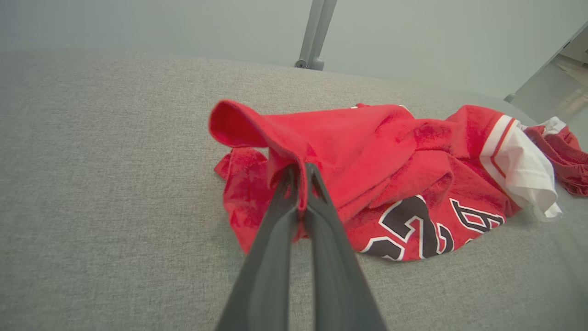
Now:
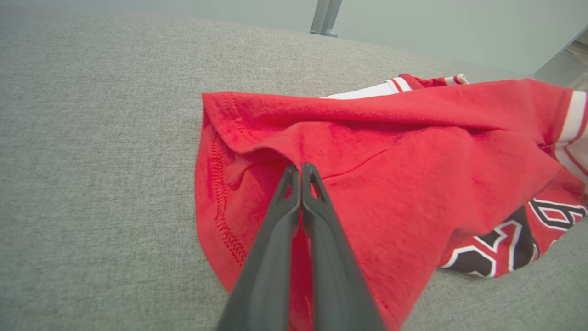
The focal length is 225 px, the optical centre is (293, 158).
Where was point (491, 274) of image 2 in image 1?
[399, 258]
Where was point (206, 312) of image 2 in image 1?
[185, 276]
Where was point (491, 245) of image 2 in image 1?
[403, 237]
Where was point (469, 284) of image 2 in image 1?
[387, 269]
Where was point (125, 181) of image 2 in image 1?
[134, 188]
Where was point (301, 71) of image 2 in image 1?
[274, 103]
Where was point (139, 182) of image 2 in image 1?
[144, 188]
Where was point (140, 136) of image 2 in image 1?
[146, 156]
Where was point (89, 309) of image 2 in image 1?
[107, 271]
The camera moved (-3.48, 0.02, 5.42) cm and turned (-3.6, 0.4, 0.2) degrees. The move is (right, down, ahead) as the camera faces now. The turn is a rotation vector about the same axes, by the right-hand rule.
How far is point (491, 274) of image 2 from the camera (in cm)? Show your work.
Same point in image 1: (399, 258)
Lens distortion: too large to triangulate
Estimated depth ≈ 12.8 cm
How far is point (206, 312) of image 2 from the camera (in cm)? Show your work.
Same point in image 1: (185, 276)
Lens distortion: small
With the camera's turn undone = (185, 276) rotated by (3.6, -0.4, -0.2) degrees = (187, 259)
Parallax in y = 259 - 312 = -53 px
Pixels from centre = 259 - 158 = 101 px
Depth = (focal length * move down - pixels from centre * move ahead) / parallax = (225 * 0.02 - 101 * 5.42) / (-53) = (4.5 - 547.42) / (-53) = -542.92 / (-53) = 10.2 cm
